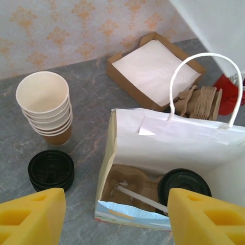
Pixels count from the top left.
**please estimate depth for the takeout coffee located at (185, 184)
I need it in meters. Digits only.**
0.346

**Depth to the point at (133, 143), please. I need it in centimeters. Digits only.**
32.1

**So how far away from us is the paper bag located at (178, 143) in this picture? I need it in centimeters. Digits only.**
30.4

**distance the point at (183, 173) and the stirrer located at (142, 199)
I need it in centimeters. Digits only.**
8.9

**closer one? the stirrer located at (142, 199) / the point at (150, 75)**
stirrer located at (142, 199)

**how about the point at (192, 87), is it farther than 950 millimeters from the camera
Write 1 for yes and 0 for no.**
0

